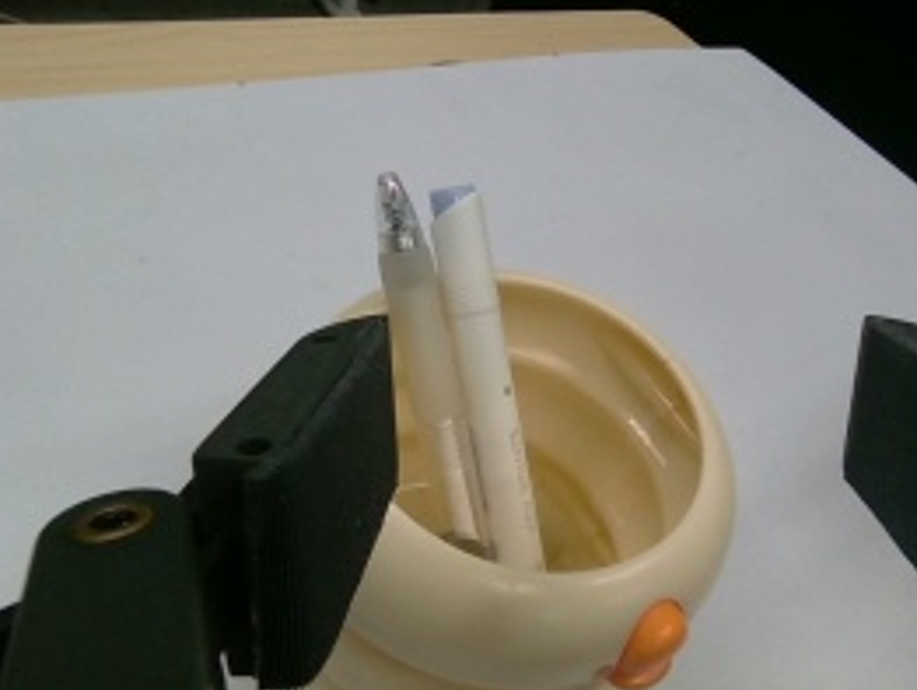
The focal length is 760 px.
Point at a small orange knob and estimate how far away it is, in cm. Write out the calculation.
Position in the image: (659, 635)
Endpoints: (631, 689), (675, 601)
Size in pixels = √((675 - 631)² + (689 - 601)²) = 98 px
Physical size ≈ 1.9 cm
Distance = focal length × physical size / size in pixels = 760 × 1.9 / 98 = 14.7 cm
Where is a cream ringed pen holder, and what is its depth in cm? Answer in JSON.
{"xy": [488, 653], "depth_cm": 13.6}
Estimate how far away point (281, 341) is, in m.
0.277
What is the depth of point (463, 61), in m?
0.496
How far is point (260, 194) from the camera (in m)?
0.325
